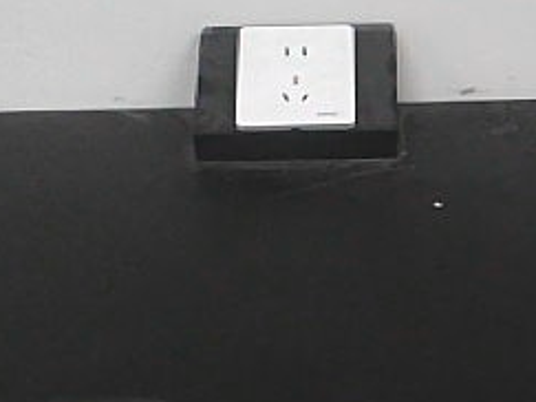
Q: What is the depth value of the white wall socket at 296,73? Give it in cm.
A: 78.2 centimeters
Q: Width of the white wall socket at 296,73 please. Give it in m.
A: 0.084 meters
